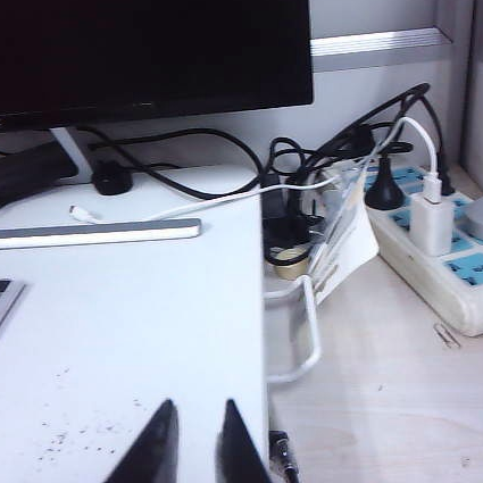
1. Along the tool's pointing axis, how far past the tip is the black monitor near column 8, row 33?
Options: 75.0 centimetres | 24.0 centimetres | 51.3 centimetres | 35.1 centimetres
35.1 centimetres
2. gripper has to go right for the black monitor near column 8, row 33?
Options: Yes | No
No
